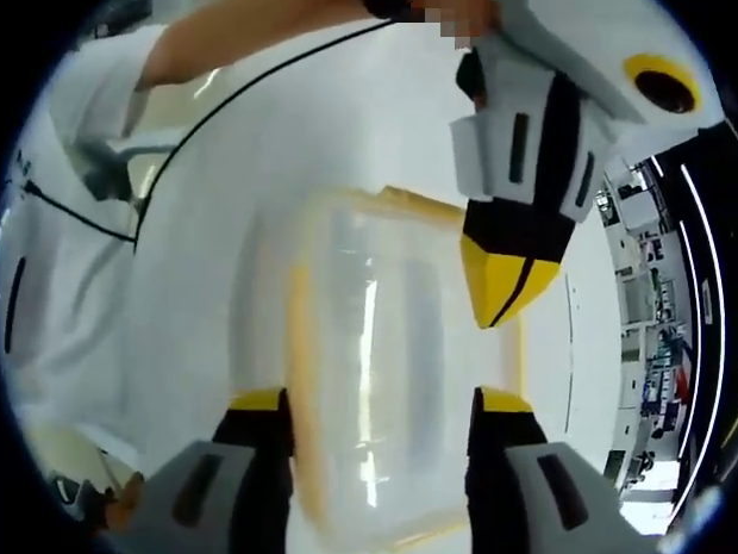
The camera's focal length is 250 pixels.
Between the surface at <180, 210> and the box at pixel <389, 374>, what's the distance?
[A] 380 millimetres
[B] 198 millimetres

[B] 198 millimetres

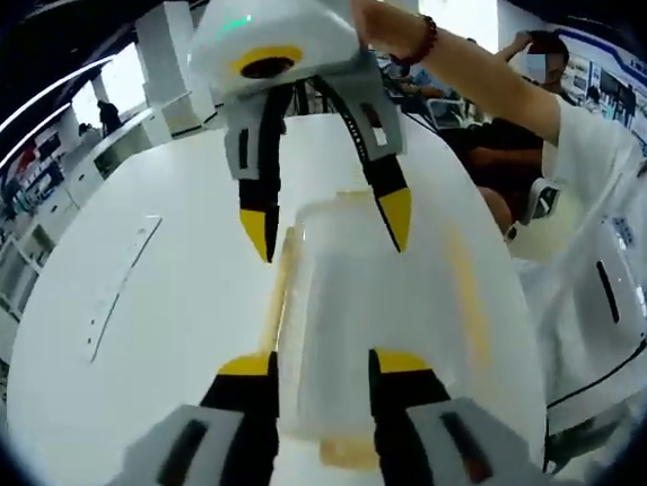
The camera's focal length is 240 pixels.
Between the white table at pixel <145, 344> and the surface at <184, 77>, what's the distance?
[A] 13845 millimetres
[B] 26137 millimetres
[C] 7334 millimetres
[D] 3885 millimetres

[D] 3885 millimetres

